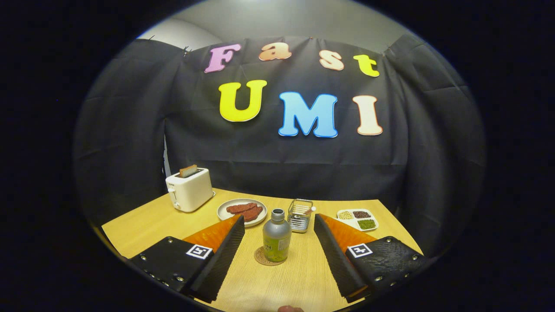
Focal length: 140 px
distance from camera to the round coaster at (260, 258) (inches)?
Roughly 11.1 in
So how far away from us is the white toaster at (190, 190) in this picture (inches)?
Roughly 19.5 in
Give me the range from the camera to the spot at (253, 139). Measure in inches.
Roughly 30.8 in
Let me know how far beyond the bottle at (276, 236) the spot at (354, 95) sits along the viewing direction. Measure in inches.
Roughly 16.5 in
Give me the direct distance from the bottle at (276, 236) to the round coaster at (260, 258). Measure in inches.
Roughly 5.5 in
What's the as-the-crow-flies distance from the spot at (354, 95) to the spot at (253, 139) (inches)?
Roughly 25.8 in
